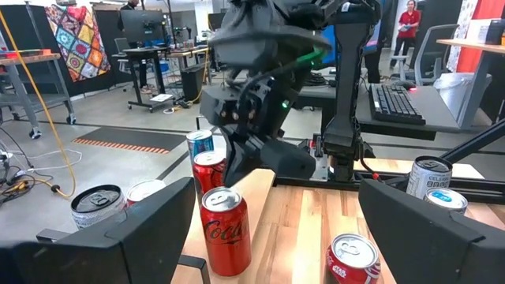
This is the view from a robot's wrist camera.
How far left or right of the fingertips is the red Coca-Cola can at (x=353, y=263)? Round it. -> Maybe 10cm to the right.
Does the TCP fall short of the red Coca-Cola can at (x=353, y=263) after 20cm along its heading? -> No.
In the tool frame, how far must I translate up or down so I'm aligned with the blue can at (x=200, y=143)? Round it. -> Go 12cm down.
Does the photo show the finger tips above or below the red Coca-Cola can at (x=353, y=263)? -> In the photo, the finger tips are above the red Coca-Cola can at (x=353, y=263).
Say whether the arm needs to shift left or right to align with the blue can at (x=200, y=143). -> I'd say left.
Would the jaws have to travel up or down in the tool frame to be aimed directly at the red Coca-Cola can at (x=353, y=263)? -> It's down in the gripper's frame.
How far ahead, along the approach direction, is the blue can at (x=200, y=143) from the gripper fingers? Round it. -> Looks like 38cm.
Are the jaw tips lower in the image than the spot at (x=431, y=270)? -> No.
